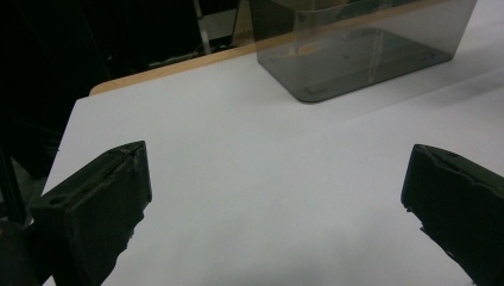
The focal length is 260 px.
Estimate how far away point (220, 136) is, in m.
0.27
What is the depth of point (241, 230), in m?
0.19
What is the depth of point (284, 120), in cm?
27.8
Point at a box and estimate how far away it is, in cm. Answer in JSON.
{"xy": [336, 44], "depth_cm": 25.8}
